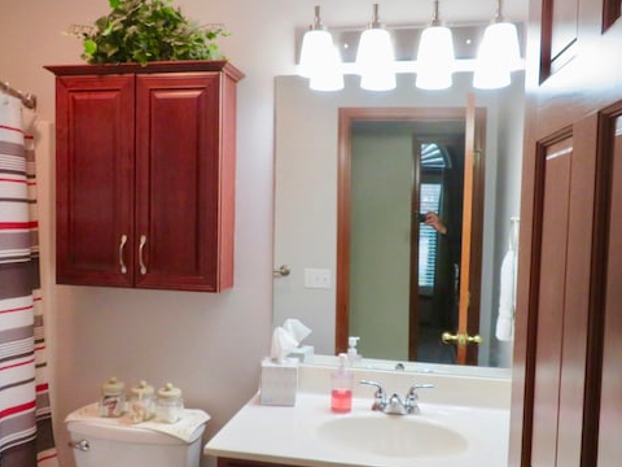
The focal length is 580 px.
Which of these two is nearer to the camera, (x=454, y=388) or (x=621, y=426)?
(x=621, y=426)

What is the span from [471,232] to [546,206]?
1.00m

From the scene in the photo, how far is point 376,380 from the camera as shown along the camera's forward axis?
1938 millimetres

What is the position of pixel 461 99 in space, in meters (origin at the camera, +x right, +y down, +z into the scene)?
(0.49, -0.44, 1.90)

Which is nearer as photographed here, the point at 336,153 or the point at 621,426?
the point at 621,426

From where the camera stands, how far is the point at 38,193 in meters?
2.16

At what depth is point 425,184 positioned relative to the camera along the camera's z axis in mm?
1923

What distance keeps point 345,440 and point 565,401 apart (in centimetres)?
105

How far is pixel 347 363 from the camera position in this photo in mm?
1925

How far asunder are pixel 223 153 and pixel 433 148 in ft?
2.26

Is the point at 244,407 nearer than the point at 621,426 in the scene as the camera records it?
No

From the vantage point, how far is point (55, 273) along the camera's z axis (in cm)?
215

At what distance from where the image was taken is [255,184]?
6.70ft

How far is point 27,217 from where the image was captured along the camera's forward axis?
2.04 metres

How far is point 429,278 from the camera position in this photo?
6.35 feet

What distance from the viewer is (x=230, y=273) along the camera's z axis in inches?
79.5

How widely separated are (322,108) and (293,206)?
0.35m

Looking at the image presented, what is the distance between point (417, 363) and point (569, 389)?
1.19 meters

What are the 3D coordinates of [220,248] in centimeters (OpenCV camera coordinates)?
(-30, 5, 189)

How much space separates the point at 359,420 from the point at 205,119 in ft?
3.47

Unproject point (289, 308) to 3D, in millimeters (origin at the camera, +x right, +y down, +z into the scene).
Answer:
(-76, 264, 2030)
